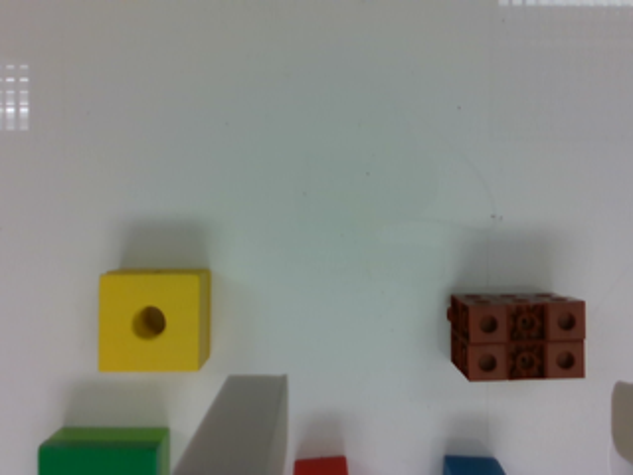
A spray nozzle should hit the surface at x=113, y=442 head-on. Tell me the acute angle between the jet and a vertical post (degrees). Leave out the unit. 89
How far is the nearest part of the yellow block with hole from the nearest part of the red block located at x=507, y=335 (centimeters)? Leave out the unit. 12.5
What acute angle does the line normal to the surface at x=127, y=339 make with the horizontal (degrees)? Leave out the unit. 89
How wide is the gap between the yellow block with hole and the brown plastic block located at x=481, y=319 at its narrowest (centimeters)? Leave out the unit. 12.5
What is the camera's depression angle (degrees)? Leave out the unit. 88
